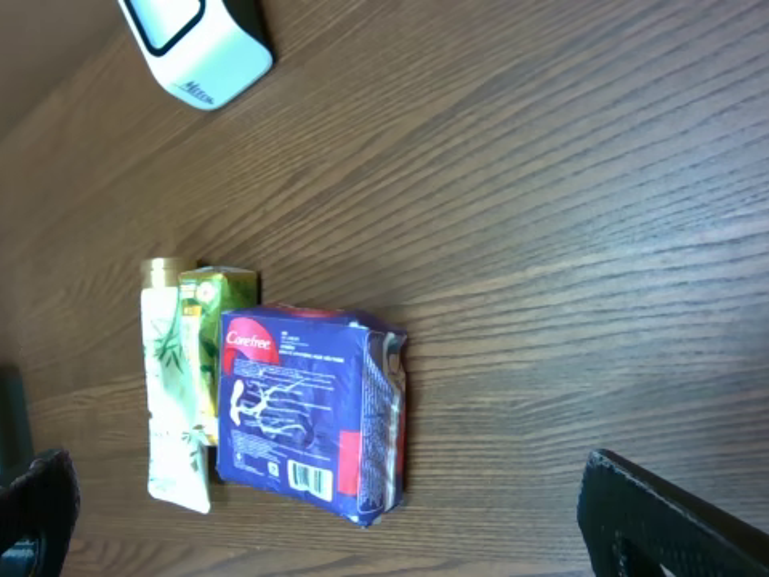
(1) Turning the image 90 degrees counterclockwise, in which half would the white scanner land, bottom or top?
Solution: Bottom
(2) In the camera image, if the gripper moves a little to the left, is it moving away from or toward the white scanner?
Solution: Toward
